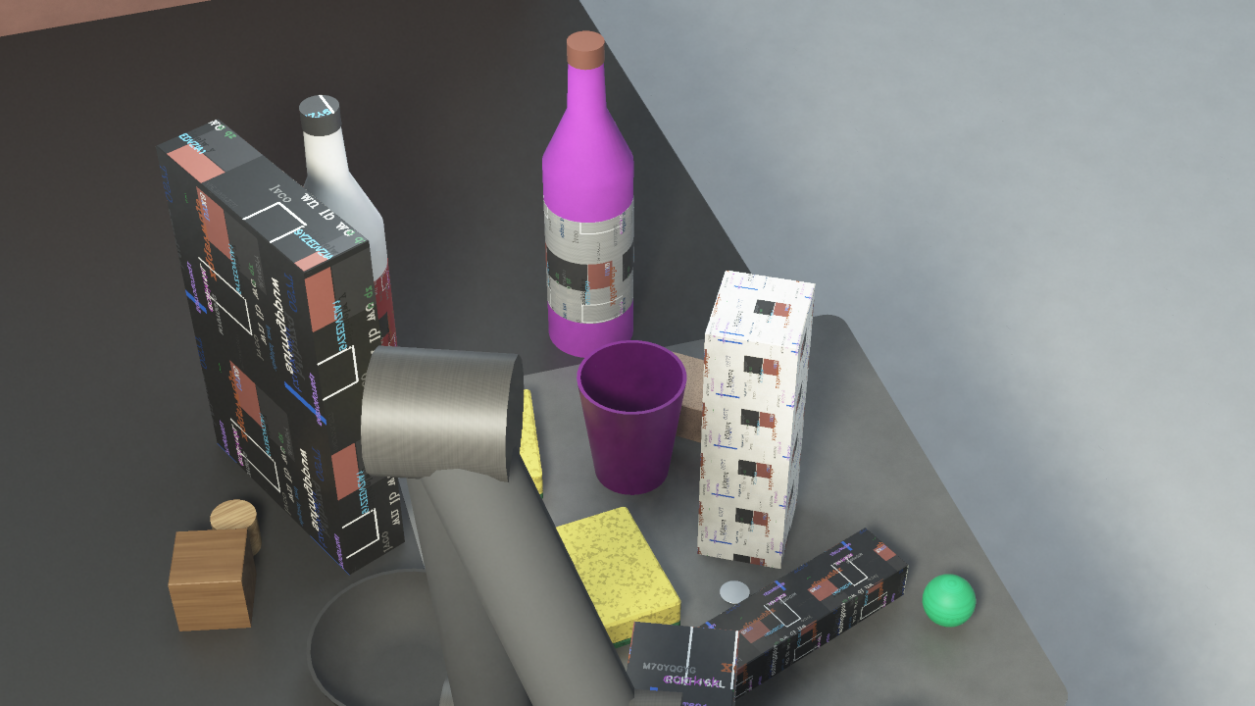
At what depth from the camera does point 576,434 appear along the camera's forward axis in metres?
1.56

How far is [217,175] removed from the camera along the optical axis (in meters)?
1.32

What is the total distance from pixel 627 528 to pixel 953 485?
104.5 cm

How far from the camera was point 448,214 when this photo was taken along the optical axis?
5.861 ft

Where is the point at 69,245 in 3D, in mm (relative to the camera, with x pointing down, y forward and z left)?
(-101, 1751, 528)

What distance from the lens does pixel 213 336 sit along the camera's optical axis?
143.8 cm

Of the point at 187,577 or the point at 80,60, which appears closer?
the point at 187,577

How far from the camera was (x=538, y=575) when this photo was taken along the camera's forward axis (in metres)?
0.85

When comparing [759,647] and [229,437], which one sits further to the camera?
[229,437]

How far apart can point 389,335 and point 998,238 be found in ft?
4.83

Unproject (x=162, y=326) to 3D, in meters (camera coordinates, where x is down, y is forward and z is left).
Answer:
(-0.024, 1.664, 0.418)

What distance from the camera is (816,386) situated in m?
1.60

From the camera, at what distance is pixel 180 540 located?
1.40 m

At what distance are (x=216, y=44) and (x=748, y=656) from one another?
3.365ft

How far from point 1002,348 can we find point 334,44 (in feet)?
3.52

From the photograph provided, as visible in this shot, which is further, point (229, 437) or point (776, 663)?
point (229, 437)

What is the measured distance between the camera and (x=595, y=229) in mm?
1537
